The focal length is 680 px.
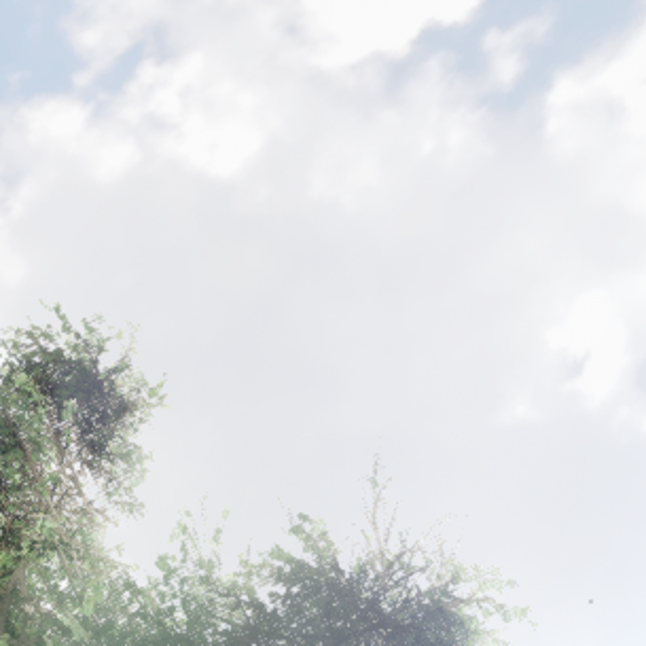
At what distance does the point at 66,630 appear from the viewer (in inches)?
138

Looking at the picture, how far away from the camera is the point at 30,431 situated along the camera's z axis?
11.4 feet

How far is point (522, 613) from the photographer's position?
11.0 ft

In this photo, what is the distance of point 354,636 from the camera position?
3.88 m
